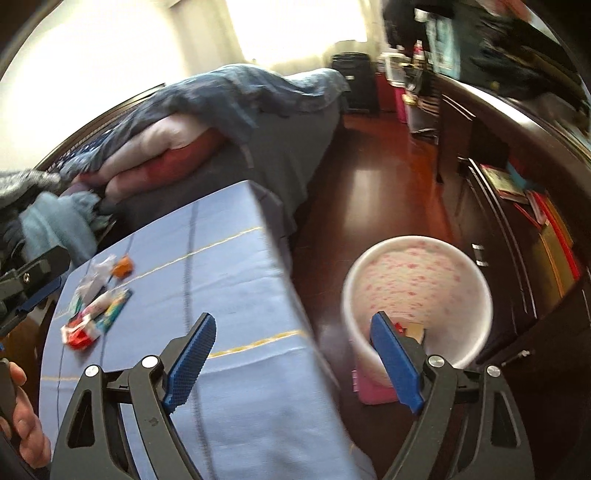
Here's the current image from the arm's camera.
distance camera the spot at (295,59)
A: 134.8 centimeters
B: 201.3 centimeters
B
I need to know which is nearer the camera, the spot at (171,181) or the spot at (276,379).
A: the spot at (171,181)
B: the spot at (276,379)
B
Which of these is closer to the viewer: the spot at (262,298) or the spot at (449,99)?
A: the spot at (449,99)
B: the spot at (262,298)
B
